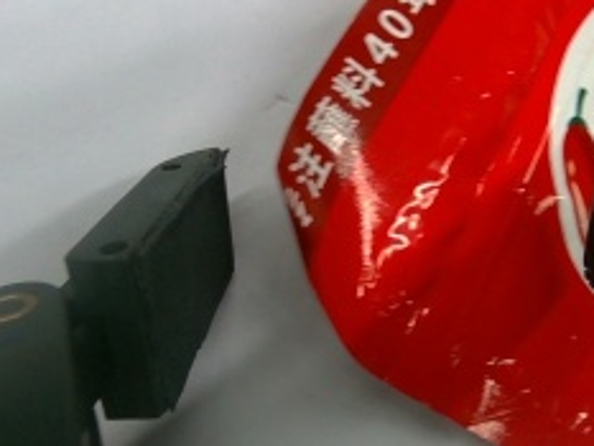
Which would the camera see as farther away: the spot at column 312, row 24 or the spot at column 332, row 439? spot at column 312, row 24
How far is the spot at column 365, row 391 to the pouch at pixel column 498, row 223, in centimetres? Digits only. 4
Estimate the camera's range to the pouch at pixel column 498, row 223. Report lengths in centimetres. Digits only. 10
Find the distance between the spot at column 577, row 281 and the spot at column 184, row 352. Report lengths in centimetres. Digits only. 7
